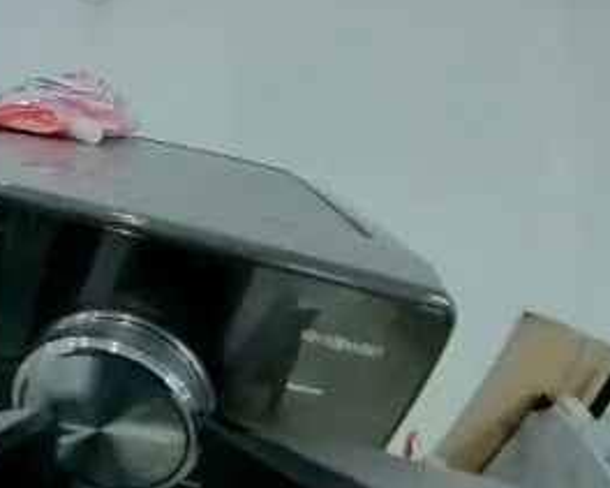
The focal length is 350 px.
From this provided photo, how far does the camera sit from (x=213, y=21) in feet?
2.37

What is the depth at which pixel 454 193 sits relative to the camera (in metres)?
0.91

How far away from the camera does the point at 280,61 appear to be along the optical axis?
771 mm

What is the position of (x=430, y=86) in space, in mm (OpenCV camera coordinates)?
(310, -351, 838)

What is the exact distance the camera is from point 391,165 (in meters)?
0.87

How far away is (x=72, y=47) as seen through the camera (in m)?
0.67

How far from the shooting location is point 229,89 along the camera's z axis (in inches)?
30.28

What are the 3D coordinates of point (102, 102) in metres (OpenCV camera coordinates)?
(-0.213, -0.165, 0.331)

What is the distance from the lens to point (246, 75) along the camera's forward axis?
0.77 meters

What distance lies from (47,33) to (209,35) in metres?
0.43

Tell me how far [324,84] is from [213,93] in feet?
0.83

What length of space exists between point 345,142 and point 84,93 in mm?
622

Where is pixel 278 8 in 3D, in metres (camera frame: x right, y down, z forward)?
(-0.019, -0.529, 0.738)

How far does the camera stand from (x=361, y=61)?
79.9 centimetres

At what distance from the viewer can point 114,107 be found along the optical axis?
35.0cm
